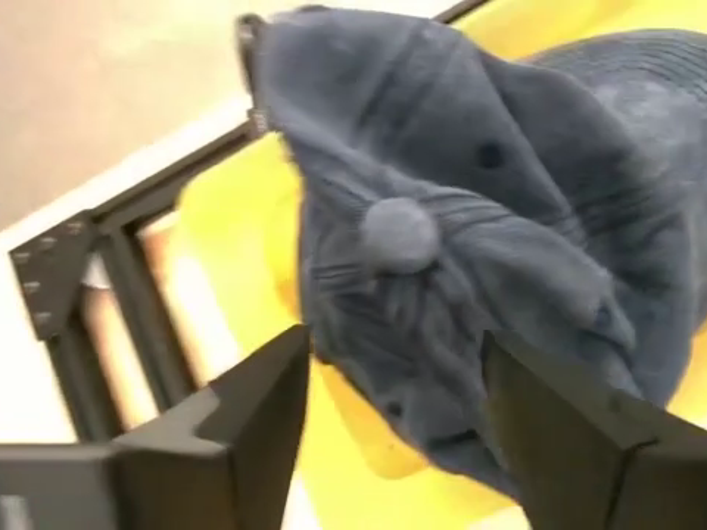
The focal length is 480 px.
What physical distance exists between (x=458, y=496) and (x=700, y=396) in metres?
0.131

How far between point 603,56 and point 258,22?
171 mm

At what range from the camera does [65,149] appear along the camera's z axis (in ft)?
4.505

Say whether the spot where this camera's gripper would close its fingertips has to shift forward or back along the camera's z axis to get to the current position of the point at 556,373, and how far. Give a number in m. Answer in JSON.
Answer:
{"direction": "back", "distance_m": 0.028}

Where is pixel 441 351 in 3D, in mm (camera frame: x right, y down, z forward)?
(24, 23, 128)

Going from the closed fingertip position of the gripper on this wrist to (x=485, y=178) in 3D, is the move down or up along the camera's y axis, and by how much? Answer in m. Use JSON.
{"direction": "up", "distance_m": 0.045}

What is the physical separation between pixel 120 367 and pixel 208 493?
270 millimetres

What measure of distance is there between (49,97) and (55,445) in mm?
1692

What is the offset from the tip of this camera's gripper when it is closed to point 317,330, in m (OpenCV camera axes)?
(-0.023, -0.001, 0.032)

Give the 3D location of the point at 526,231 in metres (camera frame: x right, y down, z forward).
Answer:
(0.044, -0.008, 0.121)

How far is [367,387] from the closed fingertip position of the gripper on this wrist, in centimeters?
3.8

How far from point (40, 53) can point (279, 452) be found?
68.95 inches

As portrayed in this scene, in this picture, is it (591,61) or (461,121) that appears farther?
(591,61)

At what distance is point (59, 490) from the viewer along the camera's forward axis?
35 mm

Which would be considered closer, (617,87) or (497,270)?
(497,270)

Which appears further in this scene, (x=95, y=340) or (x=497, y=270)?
(x=95, y=340)

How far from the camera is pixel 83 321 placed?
0.961ft

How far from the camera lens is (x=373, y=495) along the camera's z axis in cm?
25.9

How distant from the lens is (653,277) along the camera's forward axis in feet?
0.504

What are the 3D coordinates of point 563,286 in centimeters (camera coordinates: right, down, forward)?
(5.3, 0.5, 12.0)

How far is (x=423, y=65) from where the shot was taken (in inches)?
5.01

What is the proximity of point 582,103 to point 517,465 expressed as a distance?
0.113 m

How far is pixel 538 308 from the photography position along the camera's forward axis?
124 mm

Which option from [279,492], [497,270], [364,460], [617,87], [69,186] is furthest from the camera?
[69,186]

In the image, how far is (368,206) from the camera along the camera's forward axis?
121mm

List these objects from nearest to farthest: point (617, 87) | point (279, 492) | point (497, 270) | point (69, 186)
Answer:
point (279, 492), point (497, 270), point (617, 87), point (69, 186)

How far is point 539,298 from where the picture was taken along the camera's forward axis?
0.123 m
